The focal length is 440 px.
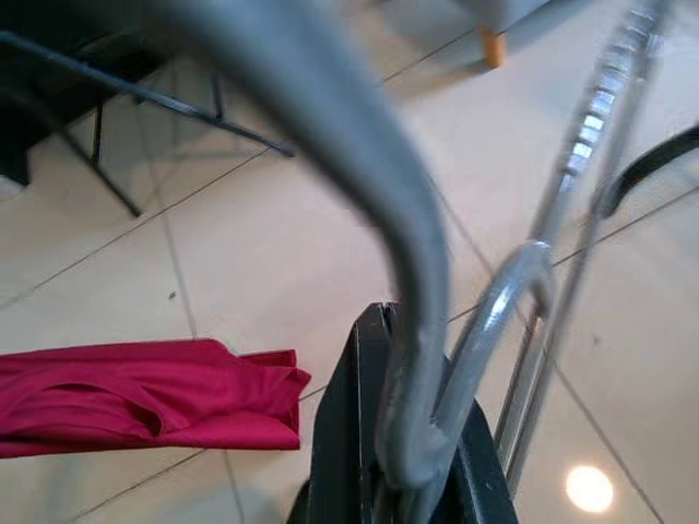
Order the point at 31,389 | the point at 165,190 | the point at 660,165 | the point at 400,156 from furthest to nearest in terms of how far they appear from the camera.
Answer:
the point at 165,190 → the point at 660,165 → the point at 31,389 → the point at 400,156

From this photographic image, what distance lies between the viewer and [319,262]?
86.8 cm

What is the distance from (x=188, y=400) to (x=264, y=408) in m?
0.178

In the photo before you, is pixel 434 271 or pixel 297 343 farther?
pixel 297 343

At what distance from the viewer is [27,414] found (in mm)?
459

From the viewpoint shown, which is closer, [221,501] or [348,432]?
[348,432]

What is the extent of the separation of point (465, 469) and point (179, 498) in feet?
2.988

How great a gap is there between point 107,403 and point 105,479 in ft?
1.621

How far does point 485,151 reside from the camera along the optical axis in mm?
847

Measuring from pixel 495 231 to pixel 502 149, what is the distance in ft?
0.556

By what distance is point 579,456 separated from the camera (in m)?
0.639

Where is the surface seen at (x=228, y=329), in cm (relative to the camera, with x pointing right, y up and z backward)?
(-24.2, -13.6, -87.9)

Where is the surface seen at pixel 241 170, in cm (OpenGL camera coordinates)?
(-24.9, 20.3, -100.7)

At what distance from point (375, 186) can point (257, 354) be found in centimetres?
80.2

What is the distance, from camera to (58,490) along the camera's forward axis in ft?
2.901

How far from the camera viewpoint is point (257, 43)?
0.057m

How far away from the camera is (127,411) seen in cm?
50.6

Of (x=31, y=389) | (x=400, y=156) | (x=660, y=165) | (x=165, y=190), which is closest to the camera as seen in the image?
(x=400, y=156)

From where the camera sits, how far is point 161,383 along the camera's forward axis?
572 mm

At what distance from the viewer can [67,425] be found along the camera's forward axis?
466mm

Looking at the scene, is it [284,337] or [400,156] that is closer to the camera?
[400,156]

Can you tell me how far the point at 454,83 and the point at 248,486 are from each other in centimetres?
87.8

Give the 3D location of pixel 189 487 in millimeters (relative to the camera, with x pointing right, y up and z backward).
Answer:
(-298, -416, -815)
